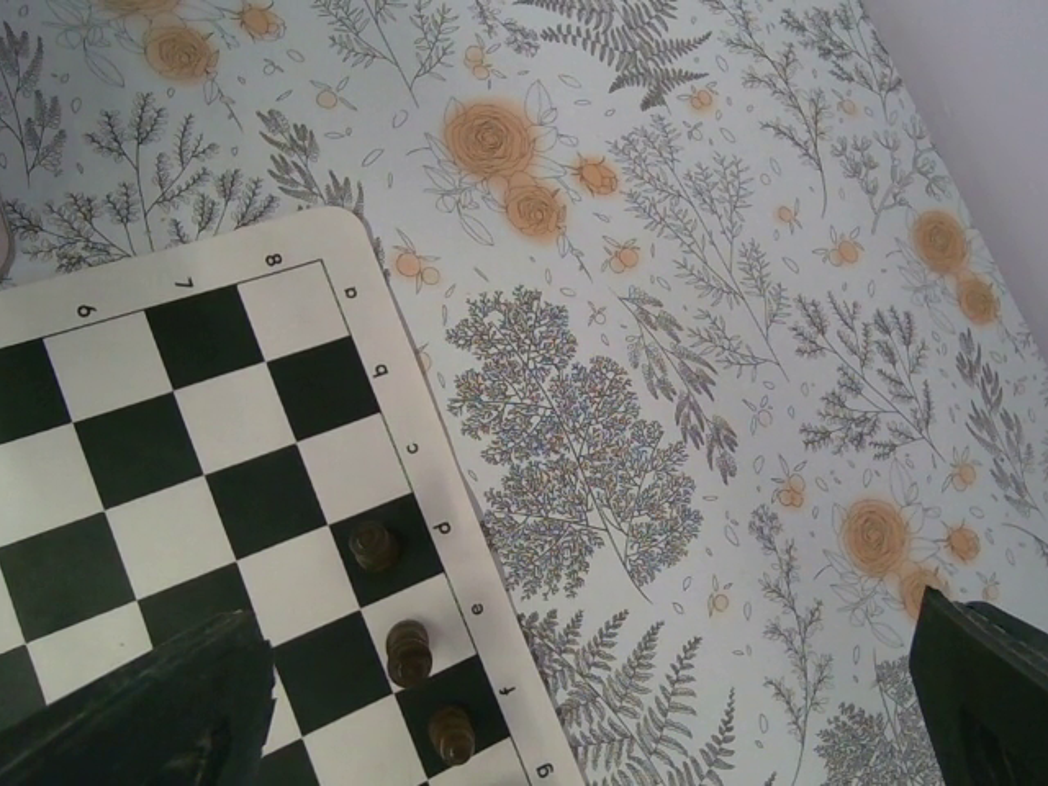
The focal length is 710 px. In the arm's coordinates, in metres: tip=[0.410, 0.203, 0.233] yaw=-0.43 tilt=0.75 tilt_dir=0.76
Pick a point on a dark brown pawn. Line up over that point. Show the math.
Dark brown pawn: at (408, 642)
Going straight down, the gripper lands at: (448, 597)
Offset right in the image ~ -0.018 m
Offset up in the image ~ -0.014 m
Image right, in the arm's axes = (cos(yaw), sin(yaw)) = (cos(-0.43), sin(-0.43)) = (0.909, -0.417)
Image up, in the arm's axes = (-sin(yaw), cos(yaw)) = (0.417, 0.909)
Move = offset right * image right + offset up * image up = -0.018 * (0.909, -0.417) + (-0.014) * (0.417, 0.909) = (-0.022, -0.005) m
New position = tip + move = (0.410, 0.203) + (-0.022, -0.005) = (0.388, 0.198) m
Distance to move = sqrt((-0.022)**2 + (-0.005)**2) = 0.023 m
Lined up already (within 0.02 m)? 0.023 >= 0.02, so no
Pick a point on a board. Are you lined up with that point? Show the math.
Board: at (167, 416)
Going straight down, the gripper lands at: (448, 597)
Offset right in the image ~ -0.116 m
Offset up in the image ~ 0.072 m
Image right, in the arm's axes = (cos(yaw), sin(yaw)) = (cos(-0.43), sin(-0.43)) = (0.909, -0.417)
Image up, in the arm's axes = (-sin(yaw), cos(yaw)) = (0.417, 0.909)
Move = offset right * image right + offset up * image up = -0.116 * (0.909, -0.417) + 0.072 * (0.417, 0.909) = (-0.075, 0.114) m
New position = tip + move = (0.410, 0.203) + (-0.075, 0.114) = (0.335, 0.317) m
Distance to move = sqrt((-0.075)**2 + 0.114**2) = 0.136 m
Lined up (within 0.02 m)? 0.136 >= 0.02, so no
